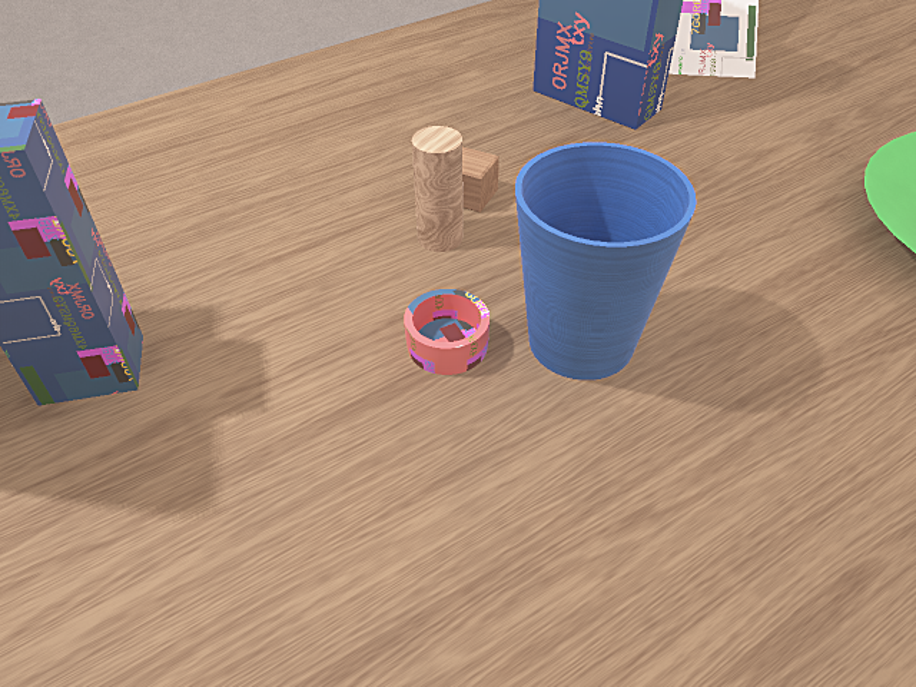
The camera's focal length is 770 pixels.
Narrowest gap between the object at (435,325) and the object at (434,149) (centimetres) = 6
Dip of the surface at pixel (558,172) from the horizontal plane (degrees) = 83
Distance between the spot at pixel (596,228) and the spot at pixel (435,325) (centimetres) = 10
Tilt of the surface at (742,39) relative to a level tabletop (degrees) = 38
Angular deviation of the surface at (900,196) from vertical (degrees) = 68
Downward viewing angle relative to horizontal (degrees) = 46
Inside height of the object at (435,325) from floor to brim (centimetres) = 2
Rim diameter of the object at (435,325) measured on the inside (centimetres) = 4
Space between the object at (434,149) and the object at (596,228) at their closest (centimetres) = 7
